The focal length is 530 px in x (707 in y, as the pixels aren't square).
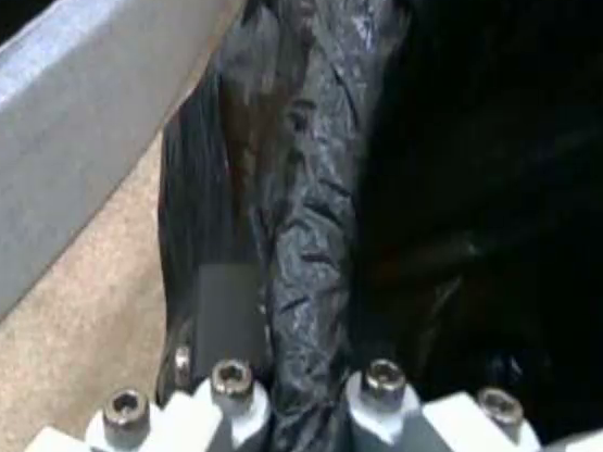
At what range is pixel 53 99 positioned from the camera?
1.560 ft

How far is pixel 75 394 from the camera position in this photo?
1.568ft

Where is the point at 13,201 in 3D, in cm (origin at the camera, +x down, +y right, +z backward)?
(-1.8, -27.0, -46.6)

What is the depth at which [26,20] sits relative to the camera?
462 millimetres

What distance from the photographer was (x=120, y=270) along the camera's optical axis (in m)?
0.564

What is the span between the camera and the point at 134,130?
614 mm

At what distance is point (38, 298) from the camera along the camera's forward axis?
1.731 ft

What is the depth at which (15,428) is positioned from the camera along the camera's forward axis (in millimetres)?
452

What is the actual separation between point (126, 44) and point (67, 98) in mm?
91

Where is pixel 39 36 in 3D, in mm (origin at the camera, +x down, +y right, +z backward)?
(-132, -241, -464)

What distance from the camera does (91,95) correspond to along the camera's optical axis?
522mm

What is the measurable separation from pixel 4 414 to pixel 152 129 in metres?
0.309

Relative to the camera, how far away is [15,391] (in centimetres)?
47.1

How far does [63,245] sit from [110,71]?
15.1 centimetres

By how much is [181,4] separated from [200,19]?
2.61 inches

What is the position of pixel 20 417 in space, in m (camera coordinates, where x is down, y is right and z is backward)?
(0.134, -0.261, -0.458)
